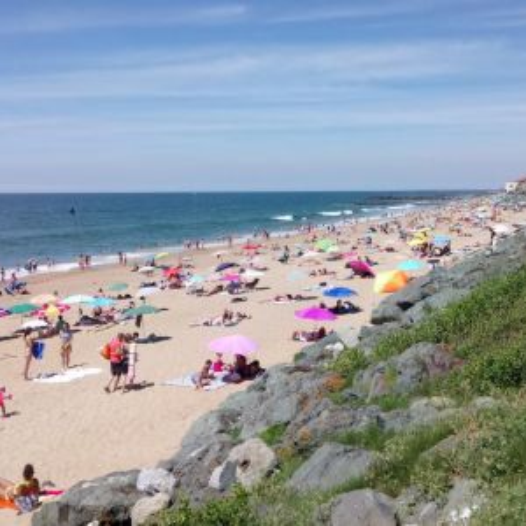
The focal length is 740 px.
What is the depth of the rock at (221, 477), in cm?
788.3
